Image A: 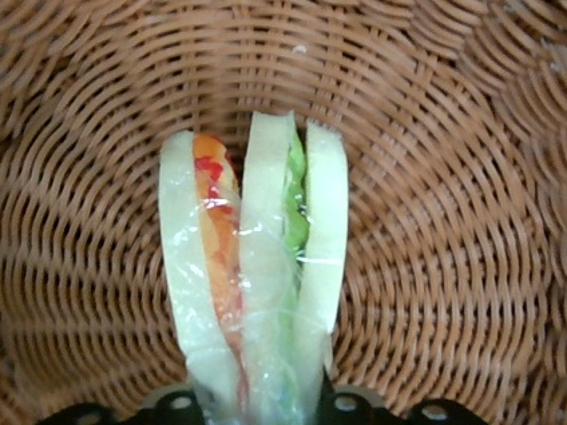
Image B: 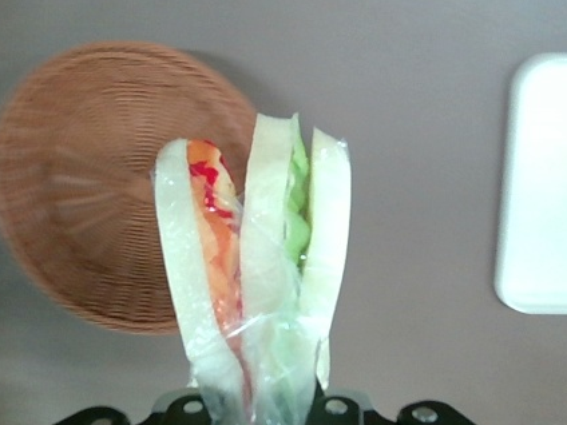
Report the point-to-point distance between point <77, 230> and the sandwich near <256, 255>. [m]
~0.488 metres.
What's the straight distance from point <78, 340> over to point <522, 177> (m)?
~0.530 metres.
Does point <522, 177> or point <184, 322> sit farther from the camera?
Point <522, 177>.
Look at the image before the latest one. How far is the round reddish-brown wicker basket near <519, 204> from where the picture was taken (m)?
~0.177 metres.
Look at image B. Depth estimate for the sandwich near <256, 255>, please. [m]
~0.134 metres.
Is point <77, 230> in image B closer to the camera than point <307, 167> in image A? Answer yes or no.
No.
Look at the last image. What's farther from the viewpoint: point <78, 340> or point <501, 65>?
Point <78, 340>.
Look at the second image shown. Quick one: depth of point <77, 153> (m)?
~0.547 metres.
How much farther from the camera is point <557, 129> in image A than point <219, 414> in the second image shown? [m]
0.036 metres.
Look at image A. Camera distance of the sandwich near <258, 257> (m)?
~0.144 metres.
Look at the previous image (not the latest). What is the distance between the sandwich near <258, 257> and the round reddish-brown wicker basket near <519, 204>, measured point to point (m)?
~0.096 metres.
